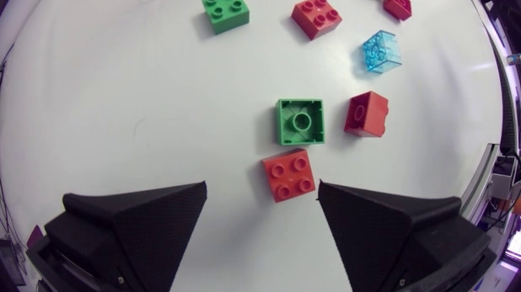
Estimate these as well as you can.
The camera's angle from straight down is 5 degrees.
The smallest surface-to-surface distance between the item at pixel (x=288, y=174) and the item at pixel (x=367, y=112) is 4 cm.
